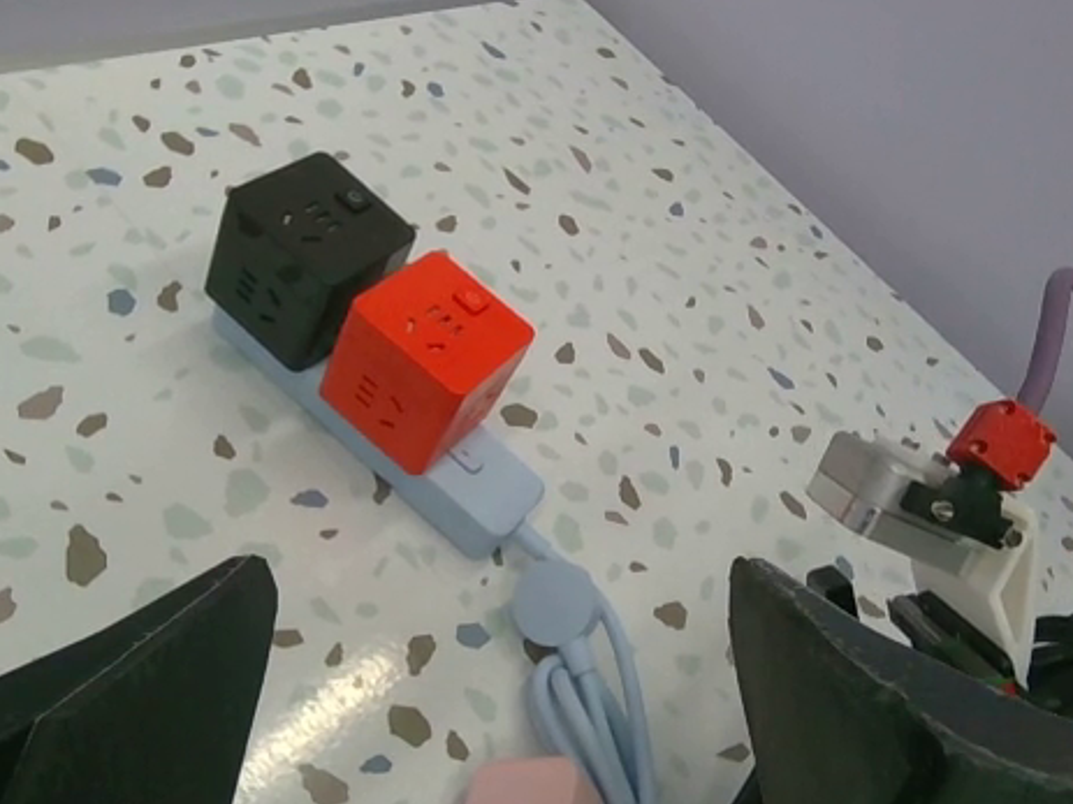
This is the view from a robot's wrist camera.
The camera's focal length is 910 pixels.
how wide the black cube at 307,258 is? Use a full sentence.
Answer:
Edge to edge, the black cube at 307,258 spans 8.1 cm.
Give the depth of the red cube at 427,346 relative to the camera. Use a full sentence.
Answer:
The z-distance from the camera to the red cube at 427,346 is 35.6 cm.
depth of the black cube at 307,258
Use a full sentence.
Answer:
The distance from the camera to the black cube at 307,258 is 35.5 cm.
